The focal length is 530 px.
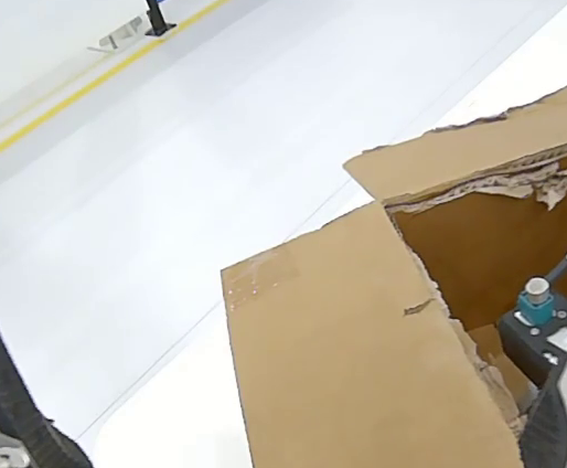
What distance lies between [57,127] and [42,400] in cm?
151.9

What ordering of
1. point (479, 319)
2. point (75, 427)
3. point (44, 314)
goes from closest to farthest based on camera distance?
point (479, 319), point (75, 427), point (44, 314)

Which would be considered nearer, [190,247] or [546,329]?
[546,329]

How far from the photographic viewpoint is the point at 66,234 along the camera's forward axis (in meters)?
1.864

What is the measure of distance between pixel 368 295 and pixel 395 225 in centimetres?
7.6

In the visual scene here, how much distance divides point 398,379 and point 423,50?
7.026 ft

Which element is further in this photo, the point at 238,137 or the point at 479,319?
the point at 238,137

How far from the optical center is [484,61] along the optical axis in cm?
203.3

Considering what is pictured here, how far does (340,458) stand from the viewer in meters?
0.225

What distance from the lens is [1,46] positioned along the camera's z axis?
98.09 inches

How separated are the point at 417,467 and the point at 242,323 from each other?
0.135 m

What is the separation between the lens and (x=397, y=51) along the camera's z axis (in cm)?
223.5

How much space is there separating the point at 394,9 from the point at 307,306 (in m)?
2.479

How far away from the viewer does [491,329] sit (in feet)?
1.440

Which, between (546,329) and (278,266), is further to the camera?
(278,266)

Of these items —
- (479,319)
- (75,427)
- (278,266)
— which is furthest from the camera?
(75,427)

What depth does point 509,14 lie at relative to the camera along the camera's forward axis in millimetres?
2239

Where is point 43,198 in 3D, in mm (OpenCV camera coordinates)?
(-929, -139, 2074)

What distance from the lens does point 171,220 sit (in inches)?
69.82

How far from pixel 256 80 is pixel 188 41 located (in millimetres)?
689

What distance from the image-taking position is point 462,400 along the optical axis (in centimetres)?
22.7

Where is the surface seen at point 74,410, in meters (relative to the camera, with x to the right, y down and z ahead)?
(-0.538, 0.447, 1.295)

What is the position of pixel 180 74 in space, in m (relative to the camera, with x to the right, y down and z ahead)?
(-0.475, -0.723, 2.566)
